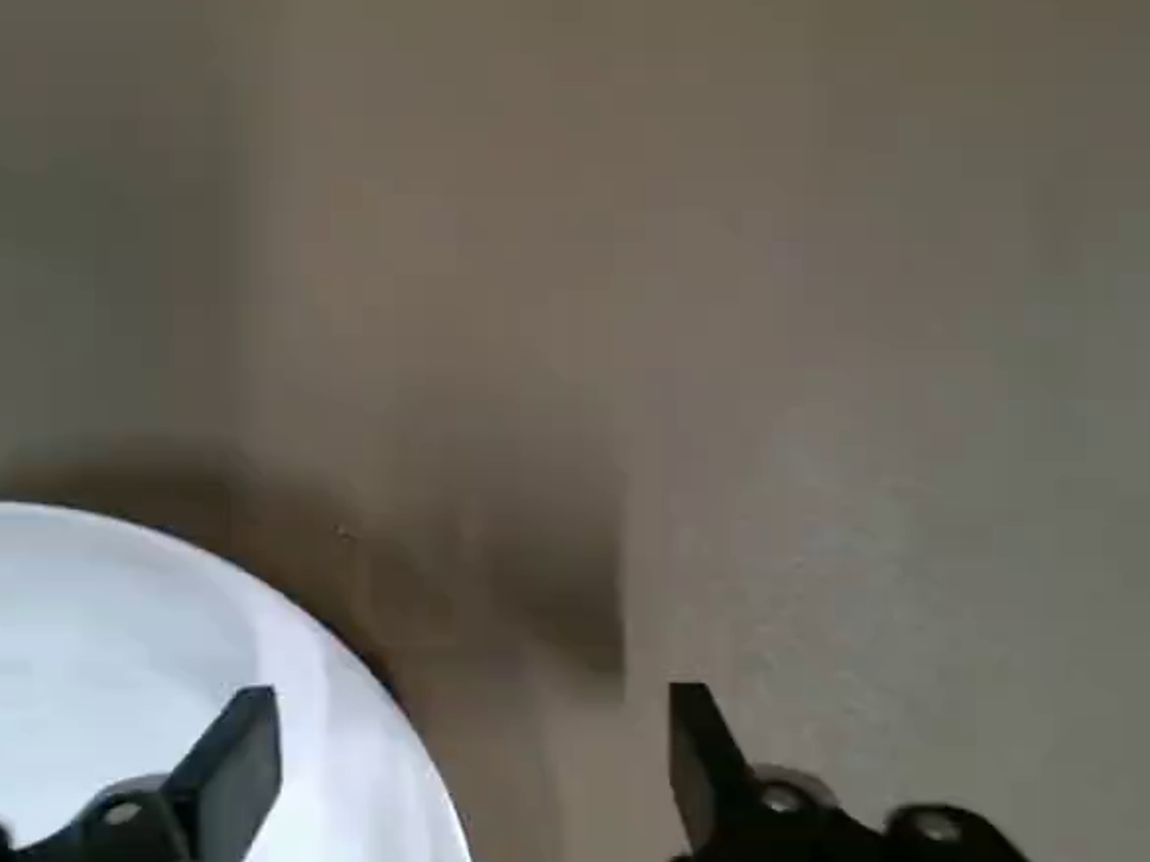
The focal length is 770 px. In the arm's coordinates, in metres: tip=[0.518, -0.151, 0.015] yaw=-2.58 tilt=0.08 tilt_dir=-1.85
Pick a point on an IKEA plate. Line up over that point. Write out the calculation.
IKEA plate: pixel (87, 707)
Going straight down, the gripper lands at: (480, 677)
Offset right in the image: about -0.085 m
Offset up in the image: about -0.004 m
Image right, in the arm's axes = (cos(yaw), sin(yaw)) = (cos(-2.58), sin(-2.58)) = (-0.846, -0.533)
Image up, in the arm's axes = (-sin(yaw), cos(yaw)) = (0.533, -0.846)
Move = offset right * image right + offset up * image up = -0.085 * (-0.846, -0.533) + (-0.004) * (0.533, -0.846) = (0.070, 0.049) m
Goal = tip + move = (0.518, -0.151) + (0.070, 0.049) = (0.588, -0.102) m
Distance to move = sqrt(0.070^2 + 0.049^2) = 0.085 m
Already lined up (within 0.02 m)? 0.085 >= 0.02, so no
